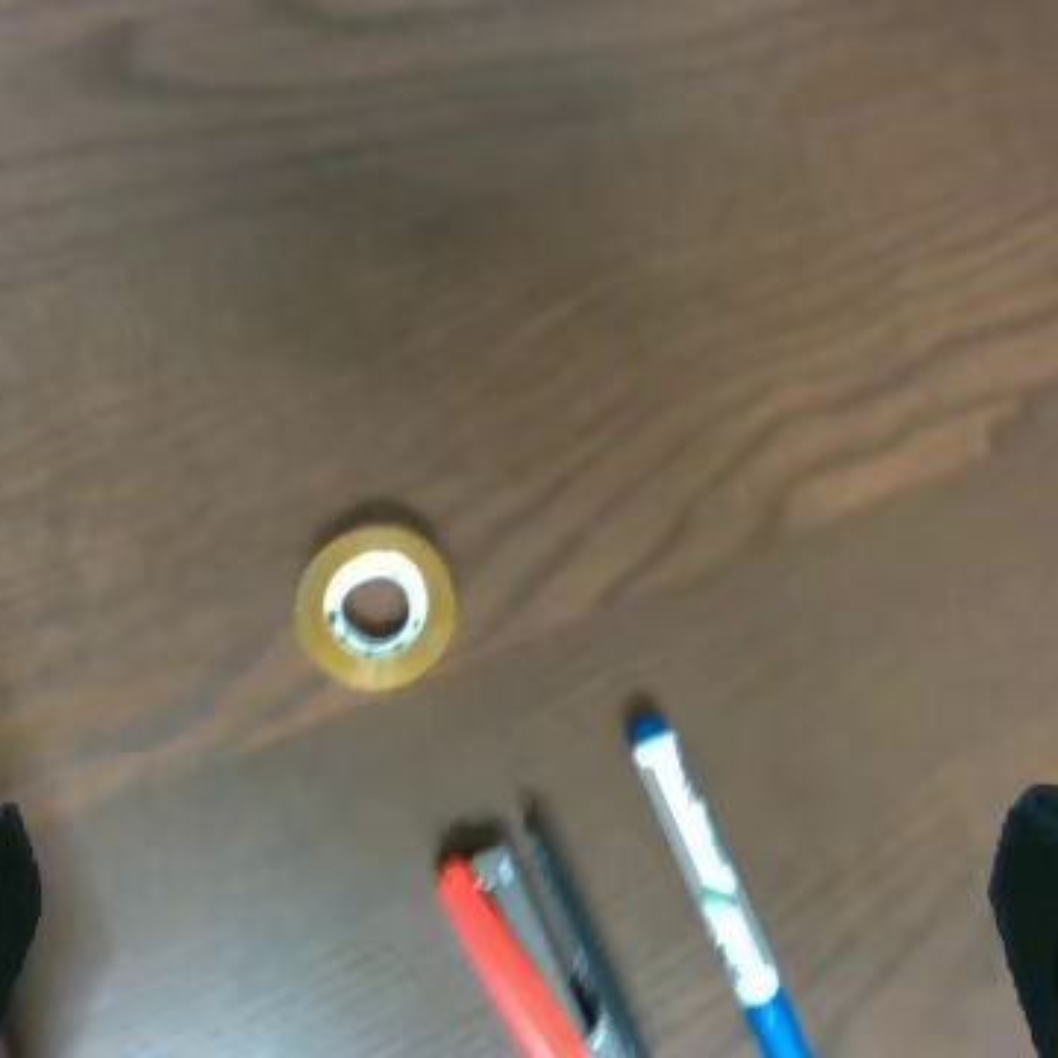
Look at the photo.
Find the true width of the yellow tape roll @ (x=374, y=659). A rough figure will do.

6 cm

